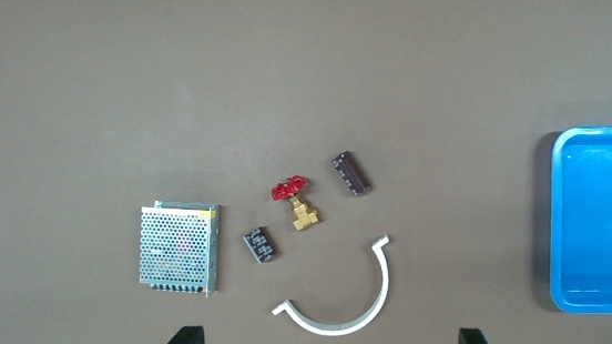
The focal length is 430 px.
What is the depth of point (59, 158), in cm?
63.8
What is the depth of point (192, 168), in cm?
63.6
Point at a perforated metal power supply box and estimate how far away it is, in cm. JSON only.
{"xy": [179, 231], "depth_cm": 60.2}
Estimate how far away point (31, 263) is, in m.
0.646
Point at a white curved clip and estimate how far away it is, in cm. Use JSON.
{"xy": [312, 325], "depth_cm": 62.5}
